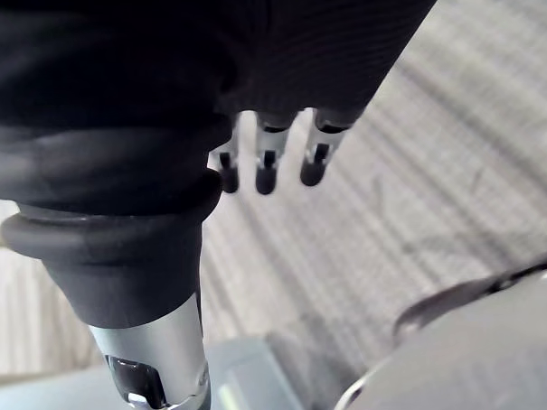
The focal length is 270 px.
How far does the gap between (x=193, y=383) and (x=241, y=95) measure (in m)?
0.09

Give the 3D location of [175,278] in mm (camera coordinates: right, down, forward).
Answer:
(-25, 19, 68)

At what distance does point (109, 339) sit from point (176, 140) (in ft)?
0.19

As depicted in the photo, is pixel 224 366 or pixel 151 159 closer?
pixel 151 159

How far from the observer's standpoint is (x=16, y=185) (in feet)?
0.15

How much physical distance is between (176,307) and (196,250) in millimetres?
17

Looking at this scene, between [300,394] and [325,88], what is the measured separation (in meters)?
0.40

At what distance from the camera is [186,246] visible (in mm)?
67

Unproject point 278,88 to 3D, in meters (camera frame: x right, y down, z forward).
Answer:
(0.001, -0.033, 0.080)

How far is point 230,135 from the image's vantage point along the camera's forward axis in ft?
0.22

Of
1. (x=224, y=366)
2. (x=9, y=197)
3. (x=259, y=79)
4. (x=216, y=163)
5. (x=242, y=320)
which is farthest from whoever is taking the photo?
(x=242, y=320)

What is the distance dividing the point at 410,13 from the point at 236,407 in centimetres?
34.3

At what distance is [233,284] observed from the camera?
0.50 metres

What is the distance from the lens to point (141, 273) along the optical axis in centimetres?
6.2

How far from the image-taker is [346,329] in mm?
367

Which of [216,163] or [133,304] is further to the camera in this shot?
[216,163]

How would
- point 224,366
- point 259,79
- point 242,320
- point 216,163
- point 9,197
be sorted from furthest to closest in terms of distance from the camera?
1. point 242,320
2. point 224,366
3. point 216,163
4. point 259,79
5. point 9,197

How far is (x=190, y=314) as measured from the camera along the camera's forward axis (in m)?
0.08

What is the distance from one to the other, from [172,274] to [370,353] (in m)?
0.36

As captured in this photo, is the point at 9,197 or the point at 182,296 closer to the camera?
the point at 9,197

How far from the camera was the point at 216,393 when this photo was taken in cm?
27.5

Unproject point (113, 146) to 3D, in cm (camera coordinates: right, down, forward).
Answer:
(-2.8, -1.0, 4.7)

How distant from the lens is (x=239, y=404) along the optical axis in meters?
0.28
